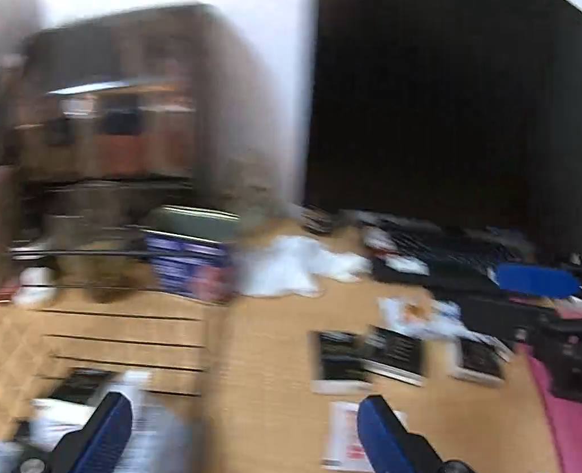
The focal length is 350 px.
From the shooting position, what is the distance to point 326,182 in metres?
0.36

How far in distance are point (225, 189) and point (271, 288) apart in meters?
0.17

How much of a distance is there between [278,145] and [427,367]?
351mm

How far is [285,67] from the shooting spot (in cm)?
44.0

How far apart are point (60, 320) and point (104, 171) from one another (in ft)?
0.58

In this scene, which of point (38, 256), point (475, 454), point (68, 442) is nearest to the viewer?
point (68, 442)

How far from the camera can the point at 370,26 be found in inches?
10.73

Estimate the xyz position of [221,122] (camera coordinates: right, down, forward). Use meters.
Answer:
(-0.093, -0.166, 0.473)

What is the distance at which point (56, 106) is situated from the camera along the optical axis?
308 millimetres

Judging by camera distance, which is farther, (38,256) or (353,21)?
(38,256)

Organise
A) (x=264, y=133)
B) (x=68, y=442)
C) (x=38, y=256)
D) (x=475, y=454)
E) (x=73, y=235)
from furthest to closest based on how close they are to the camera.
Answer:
(x=264, y=133) → (x=38, y=256) → (x=73, y=235) → (x=475, y=454) → (x=68, y=442)

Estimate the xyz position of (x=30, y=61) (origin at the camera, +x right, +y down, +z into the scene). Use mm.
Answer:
(-303, -241, 302)

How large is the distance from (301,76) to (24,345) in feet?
1.57

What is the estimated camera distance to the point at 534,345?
0.11 m

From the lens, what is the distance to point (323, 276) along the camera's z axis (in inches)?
16.94

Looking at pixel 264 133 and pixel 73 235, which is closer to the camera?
pixel 73 235

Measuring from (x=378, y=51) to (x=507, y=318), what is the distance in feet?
0.85

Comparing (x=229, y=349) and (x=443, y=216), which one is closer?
(x=229, y=349)

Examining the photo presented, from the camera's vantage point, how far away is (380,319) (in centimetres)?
37.7

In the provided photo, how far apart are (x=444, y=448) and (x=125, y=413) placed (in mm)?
279

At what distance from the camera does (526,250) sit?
552 millimetres

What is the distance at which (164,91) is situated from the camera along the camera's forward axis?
31.6 centimetres

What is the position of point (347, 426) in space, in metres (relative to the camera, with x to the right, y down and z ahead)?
(0.052, 0.156, 0.258)
